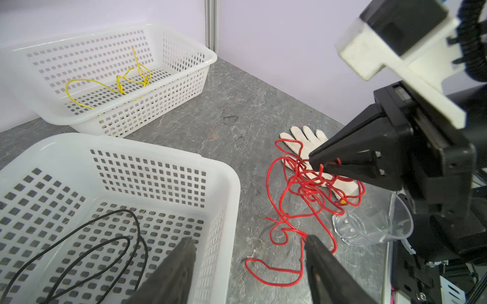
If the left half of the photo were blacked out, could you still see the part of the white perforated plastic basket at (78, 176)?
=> No.
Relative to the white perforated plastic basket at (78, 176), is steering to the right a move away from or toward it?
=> Away from.
